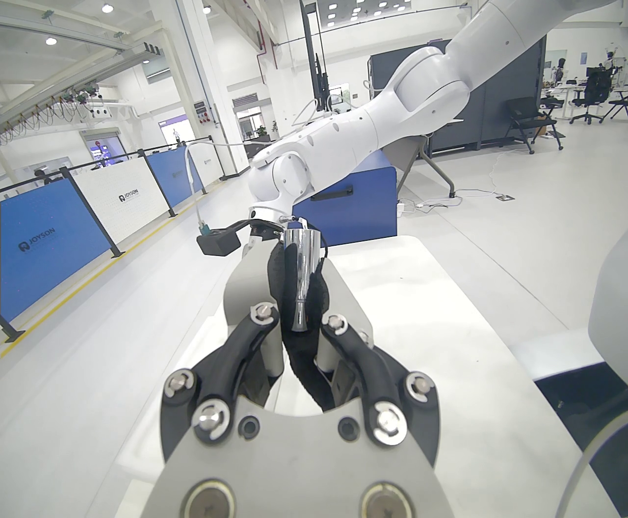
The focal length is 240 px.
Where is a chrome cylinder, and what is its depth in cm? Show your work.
Pixel: (306, 240)
Edges: (301, 228), (301, 331)
Size in the image = 331 - 228 = 103 px
Physical size: about 5.2 cm
Distance = focal length * physical size / size in the image = 240 * 5.2 / 103 = 12.1 cm
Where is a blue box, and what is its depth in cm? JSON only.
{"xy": [356, 209], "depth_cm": 78.0}
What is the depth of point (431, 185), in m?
2.92
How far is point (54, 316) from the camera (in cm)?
208.9
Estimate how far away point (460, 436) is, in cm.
28.6
